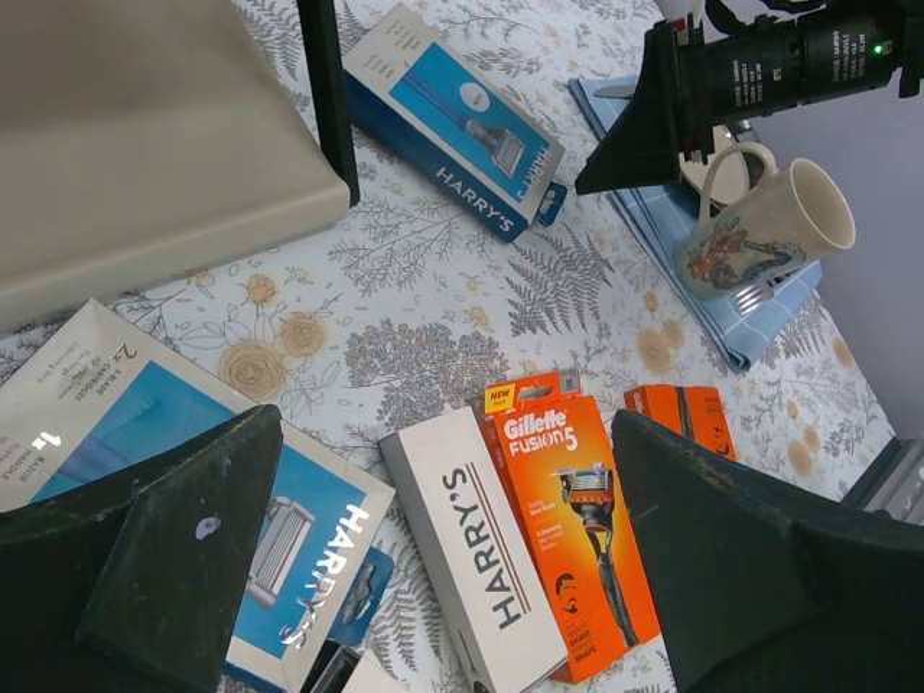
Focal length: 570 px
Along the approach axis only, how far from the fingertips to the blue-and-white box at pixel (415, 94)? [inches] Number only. 13.9
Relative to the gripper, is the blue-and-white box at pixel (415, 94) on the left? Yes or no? yes
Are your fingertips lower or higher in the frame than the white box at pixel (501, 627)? higher
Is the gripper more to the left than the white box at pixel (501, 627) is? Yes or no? yes
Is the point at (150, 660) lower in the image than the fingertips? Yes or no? yes
